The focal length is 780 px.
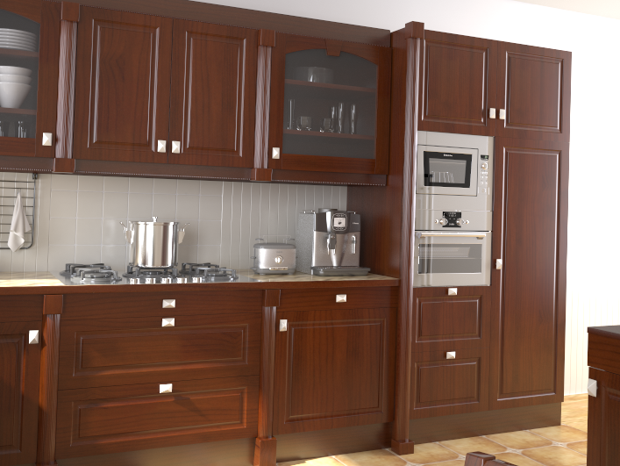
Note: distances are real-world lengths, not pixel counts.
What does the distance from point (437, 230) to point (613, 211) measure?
184cm

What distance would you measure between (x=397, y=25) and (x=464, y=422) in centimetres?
218

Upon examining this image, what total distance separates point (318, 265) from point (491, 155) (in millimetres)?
1054

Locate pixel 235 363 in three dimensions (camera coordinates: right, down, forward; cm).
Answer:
(-32, 56, 341)

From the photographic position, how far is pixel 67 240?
12.0 ft

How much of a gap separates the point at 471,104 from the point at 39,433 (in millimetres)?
2447

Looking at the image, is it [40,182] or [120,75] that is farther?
[40,182]

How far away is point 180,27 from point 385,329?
5.48ft

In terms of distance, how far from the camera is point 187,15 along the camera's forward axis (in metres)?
3.38

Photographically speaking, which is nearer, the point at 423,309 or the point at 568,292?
the point at 423,309

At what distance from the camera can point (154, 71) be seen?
332cm

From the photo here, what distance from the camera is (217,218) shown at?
3.94 m

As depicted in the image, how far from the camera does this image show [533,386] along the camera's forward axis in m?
4.09

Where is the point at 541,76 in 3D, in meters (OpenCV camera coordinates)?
(1.23, -0.83, 4.02)

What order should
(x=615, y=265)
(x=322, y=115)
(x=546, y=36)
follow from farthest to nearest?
(x=615, y=265)
(x=546, y=36)
(x=322, y=115)

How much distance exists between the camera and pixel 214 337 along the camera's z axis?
3.36 metres

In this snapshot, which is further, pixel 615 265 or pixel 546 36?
pixel 615 265

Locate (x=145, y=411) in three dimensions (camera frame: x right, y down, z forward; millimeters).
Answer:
(-670, 723, 3254)

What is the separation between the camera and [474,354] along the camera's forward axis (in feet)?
12.9

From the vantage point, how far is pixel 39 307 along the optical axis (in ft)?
10.1

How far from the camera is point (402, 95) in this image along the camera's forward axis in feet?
12.1

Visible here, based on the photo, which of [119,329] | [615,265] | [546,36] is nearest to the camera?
[119,329]

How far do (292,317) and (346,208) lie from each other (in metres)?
0.93
